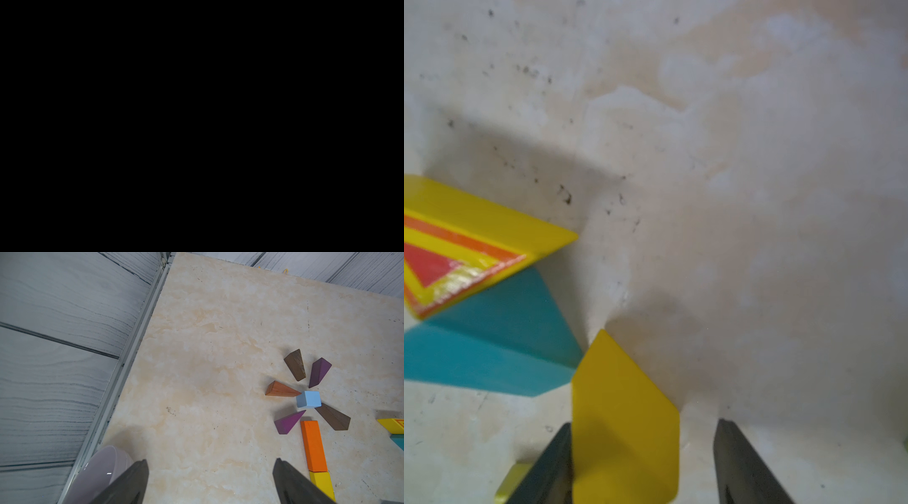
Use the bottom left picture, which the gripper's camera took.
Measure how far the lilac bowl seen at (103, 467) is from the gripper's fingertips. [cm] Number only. 25.6
